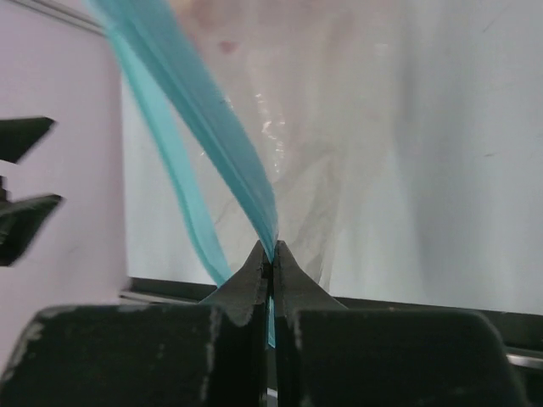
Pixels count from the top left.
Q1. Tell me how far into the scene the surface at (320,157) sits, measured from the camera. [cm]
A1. approx. 48.0 cm

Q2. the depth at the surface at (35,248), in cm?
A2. approx. 77.2 cm

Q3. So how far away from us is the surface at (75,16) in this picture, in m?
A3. approx. 0.870 m

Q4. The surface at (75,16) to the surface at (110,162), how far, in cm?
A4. approx. 39.2 cm

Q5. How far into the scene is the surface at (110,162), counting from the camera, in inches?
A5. approx. 36.5 in

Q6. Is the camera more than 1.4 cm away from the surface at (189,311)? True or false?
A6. true

